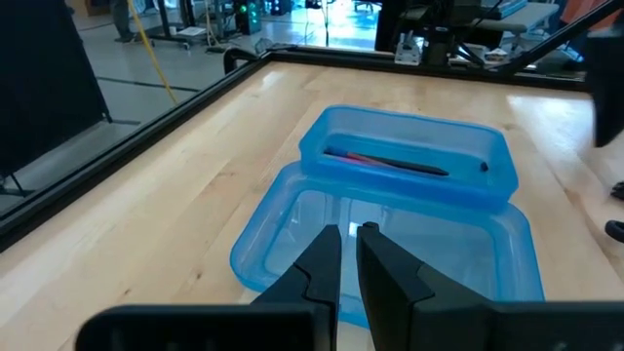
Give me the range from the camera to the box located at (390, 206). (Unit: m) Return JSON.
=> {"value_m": 0.31}
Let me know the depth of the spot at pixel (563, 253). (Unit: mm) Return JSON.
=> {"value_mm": 274}
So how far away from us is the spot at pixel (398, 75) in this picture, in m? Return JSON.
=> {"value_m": 0.67}
